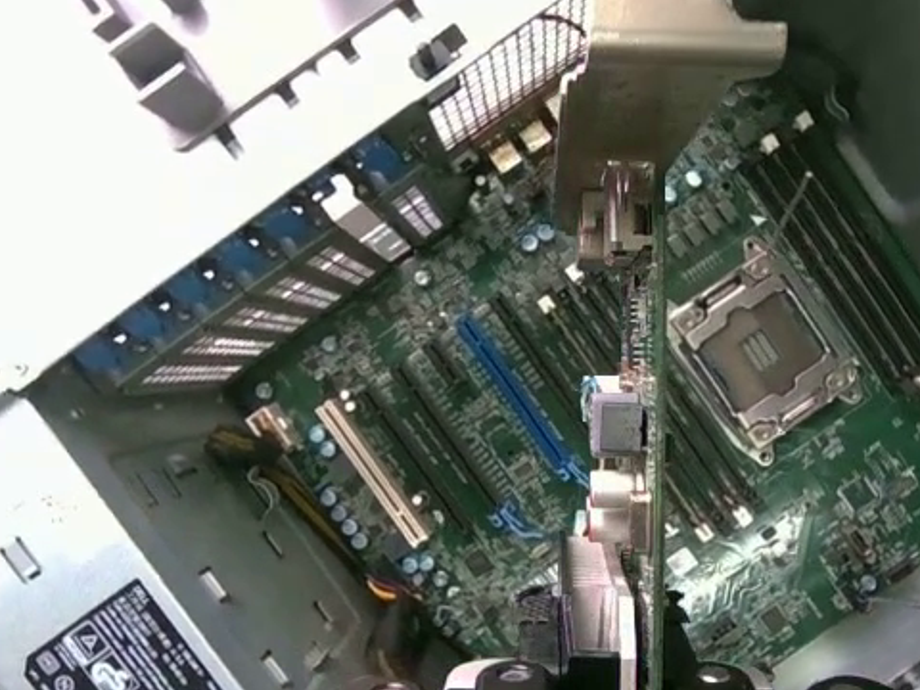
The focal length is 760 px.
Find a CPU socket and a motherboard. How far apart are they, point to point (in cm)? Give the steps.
CPU socket: pixel (763, 353), depth ≈ 38.9 cm
Motherboard: pixel (828, 466), depth ≈ 39.3 cm
Difference in the image plane ≈ 6.9 cm
Depth difference = 39.3 − 38.9 = 0.4 cm
Distance = √(difference in the image plane² + depth difference²) = √(6.9² + 0.4²) = 6.9 cm
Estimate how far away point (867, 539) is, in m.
0.392
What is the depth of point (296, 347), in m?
0.388
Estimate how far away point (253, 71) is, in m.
0.397
